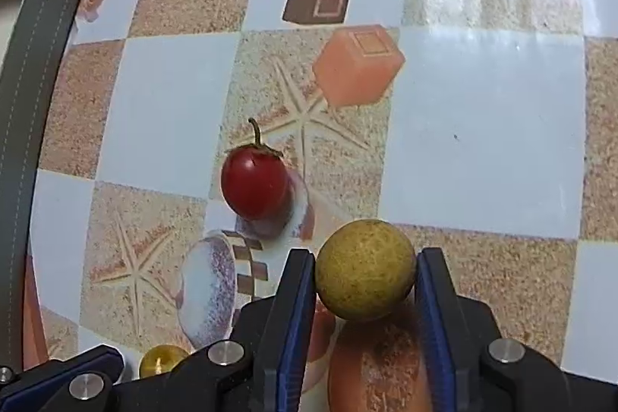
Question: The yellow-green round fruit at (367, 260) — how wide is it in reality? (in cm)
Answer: 2.5 cm.

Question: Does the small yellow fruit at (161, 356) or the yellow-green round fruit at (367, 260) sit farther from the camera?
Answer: The small yellow fruit.

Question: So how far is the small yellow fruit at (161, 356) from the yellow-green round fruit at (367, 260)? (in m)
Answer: 0.092 m.

